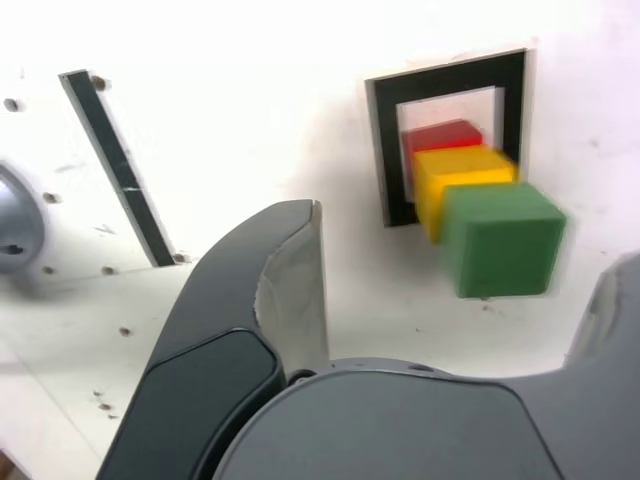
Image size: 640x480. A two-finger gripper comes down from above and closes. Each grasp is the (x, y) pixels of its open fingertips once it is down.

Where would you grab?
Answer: [[394, 222], [580, 218]]

